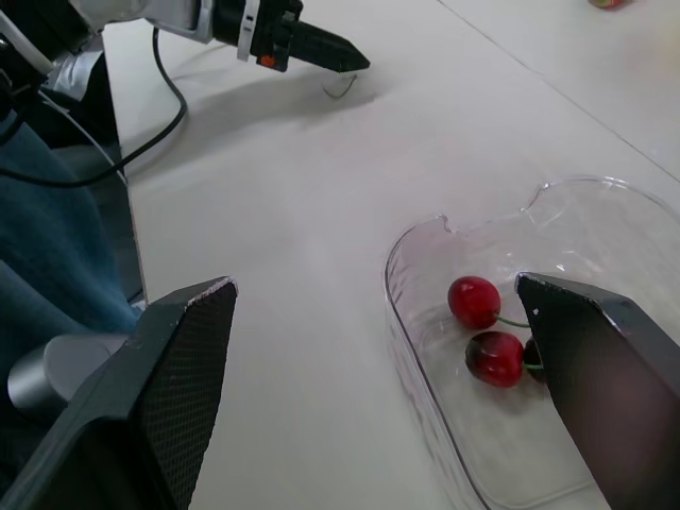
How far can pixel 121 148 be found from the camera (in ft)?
1.267

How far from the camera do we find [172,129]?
39.1cm

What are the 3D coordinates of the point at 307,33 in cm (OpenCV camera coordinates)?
(-3.0, -19.6, 36.5)

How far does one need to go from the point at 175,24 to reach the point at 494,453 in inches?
15.72

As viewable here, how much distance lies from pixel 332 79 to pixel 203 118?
5.19 inches

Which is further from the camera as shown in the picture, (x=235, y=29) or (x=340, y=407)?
(x=235, y=29)

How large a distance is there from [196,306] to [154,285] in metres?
0.253

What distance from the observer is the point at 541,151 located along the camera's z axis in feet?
1.128

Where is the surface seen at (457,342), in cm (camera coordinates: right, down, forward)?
(7.0, 5.2, 25.1)

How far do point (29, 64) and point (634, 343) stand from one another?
401mm

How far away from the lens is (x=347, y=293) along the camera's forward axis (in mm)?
279

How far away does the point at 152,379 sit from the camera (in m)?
0.059

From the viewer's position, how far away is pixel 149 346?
65mm

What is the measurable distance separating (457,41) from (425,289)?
0.314 metres

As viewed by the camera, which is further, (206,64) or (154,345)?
(206,64)

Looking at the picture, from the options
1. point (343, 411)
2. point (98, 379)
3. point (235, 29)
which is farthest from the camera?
point (235, 29)

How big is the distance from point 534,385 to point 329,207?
18.6 centimetres

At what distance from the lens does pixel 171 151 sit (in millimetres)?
374

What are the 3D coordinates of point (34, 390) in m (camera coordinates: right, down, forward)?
(-0.244, 0.107, 0.327)

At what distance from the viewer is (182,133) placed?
386 mm

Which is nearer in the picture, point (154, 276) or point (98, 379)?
point (98, 379)

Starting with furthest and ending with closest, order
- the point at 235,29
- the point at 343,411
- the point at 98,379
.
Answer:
1. the point at 235,29
2. the point at 343,411
3. the point at 98,379

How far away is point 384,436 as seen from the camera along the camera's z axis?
0.225 metres
